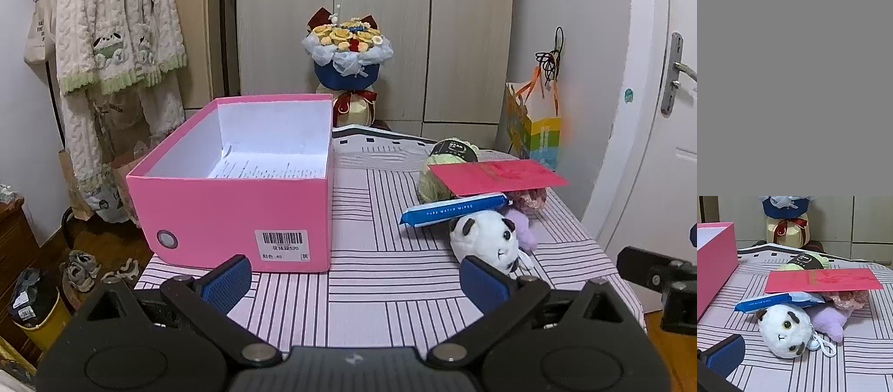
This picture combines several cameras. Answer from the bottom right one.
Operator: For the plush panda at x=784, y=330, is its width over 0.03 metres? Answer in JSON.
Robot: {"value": true}
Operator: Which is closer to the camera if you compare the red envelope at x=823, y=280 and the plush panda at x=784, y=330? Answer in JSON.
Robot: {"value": "plush panda"}
